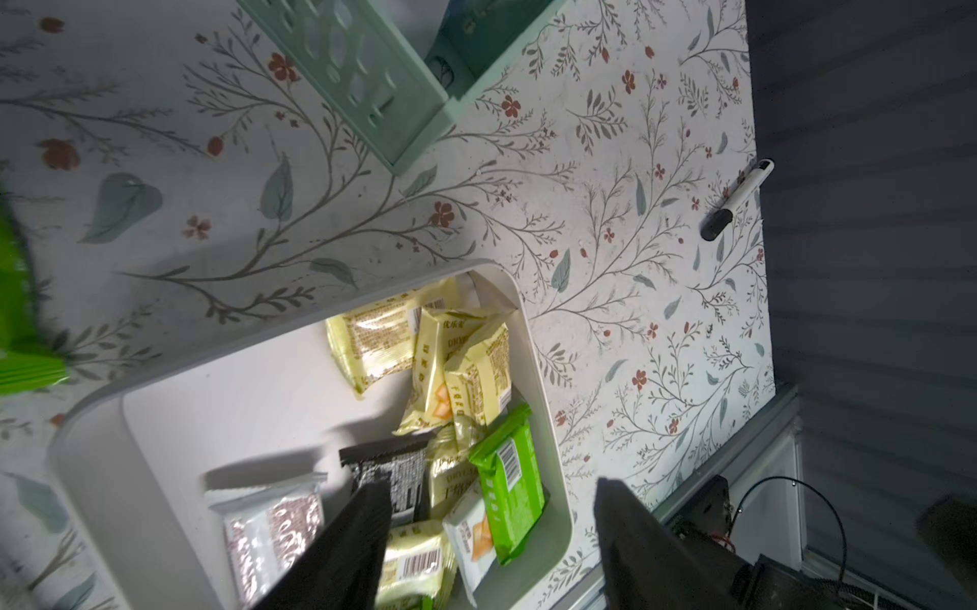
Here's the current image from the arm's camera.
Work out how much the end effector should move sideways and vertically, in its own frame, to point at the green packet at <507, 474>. right by 0.5 in, then down by 3.4 in
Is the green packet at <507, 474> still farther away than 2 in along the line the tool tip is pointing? yes
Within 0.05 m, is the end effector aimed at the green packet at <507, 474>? no
